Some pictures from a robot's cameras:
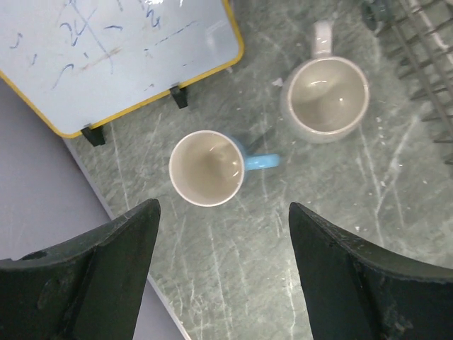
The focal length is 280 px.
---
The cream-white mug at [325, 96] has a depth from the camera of 34.8 cm.
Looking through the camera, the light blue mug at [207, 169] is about 40.2 cm away.
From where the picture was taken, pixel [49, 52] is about 33.8 cm away.
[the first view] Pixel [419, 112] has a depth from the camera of 33.8 cm.
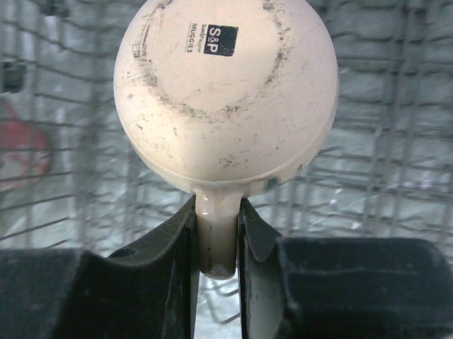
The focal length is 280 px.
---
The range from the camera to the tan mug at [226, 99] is 10.2 cm.
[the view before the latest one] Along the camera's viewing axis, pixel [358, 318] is 7.5 cm out.
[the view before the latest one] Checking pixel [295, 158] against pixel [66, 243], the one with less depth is pixel [66, 243].
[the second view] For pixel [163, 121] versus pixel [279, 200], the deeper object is pixel [279, 200].
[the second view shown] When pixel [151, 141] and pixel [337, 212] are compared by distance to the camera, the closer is pixel [151, 141].
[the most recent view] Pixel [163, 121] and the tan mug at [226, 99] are 2.5 cm apart.
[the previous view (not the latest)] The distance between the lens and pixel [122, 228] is 10.1 cm.
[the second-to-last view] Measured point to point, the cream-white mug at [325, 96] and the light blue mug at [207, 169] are 18.7 cm apart.
